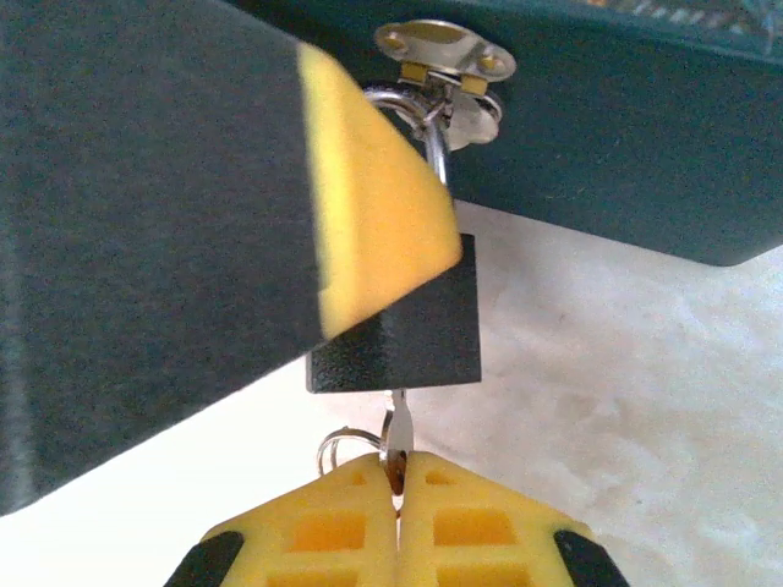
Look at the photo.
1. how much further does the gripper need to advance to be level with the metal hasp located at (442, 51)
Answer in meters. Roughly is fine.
0.02
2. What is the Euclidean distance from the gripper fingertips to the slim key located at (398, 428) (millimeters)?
11
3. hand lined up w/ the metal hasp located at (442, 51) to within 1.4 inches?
Nope.
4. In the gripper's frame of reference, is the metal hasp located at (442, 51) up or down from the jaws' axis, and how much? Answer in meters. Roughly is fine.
up: 0.07
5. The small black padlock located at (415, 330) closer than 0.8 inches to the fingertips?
Nope.
